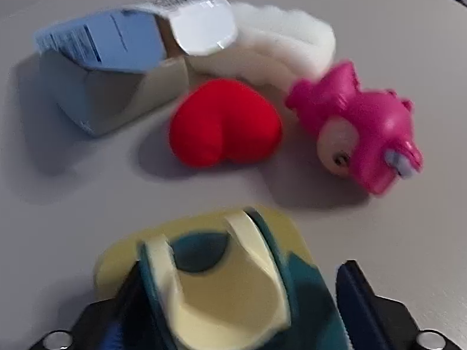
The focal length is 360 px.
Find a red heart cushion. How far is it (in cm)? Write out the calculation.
Position in the image: (223, 131)
Edge pixels: (169, 127), (279, 117)
Size in the image = sqrt((279 - 169)**2 + (127 - 117)**2) = 110 px
Real size ~ 4.6 cm
Depth = focal length * real size / size in the image = 360 * 4.6 / 110 = 15.1 cm
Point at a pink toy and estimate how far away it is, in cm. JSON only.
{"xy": [364, 131], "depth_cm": 12.7}
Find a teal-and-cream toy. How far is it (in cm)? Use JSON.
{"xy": [240, 323], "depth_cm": 8.4}
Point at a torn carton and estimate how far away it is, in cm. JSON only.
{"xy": [129, 59], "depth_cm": 12.4}
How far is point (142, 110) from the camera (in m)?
0.169
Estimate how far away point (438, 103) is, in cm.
19.4
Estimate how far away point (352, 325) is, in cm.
9.6
